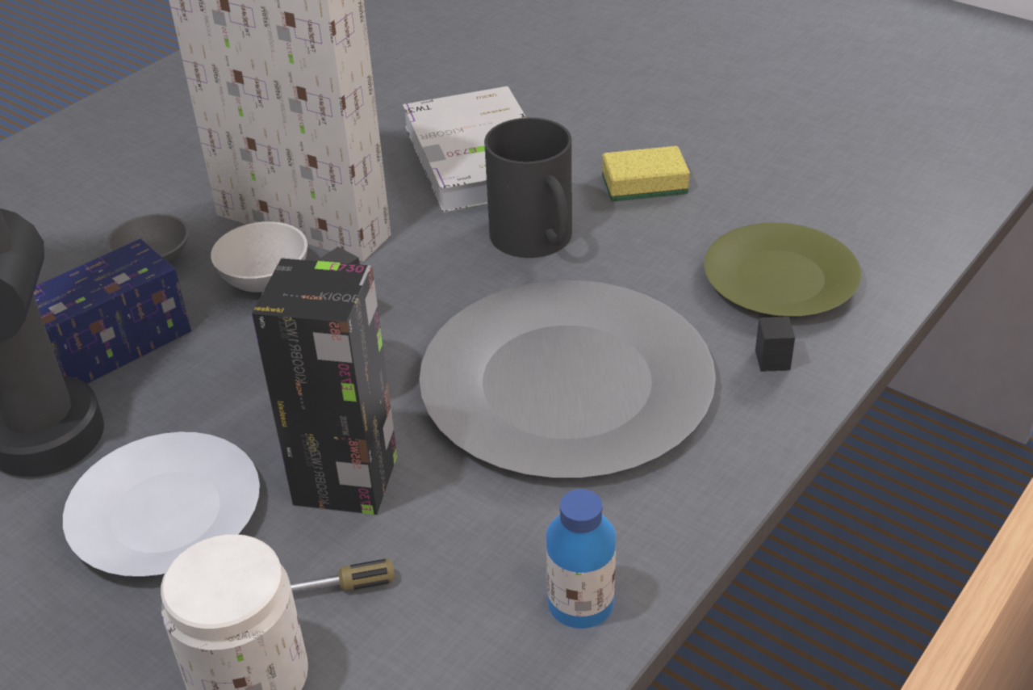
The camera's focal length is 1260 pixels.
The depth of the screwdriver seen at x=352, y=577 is 0.96 m.
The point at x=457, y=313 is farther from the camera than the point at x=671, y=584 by 0.24 m.
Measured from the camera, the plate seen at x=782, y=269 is 1.26 m away.
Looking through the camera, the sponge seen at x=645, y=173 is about 1.36 m away.
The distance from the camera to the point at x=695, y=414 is 1.09 m.
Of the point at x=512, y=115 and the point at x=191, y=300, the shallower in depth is the point at x=191, y=300.
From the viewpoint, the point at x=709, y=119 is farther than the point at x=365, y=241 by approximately 0.20 m.
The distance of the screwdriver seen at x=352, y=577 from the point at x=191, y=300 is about 0.42 m.
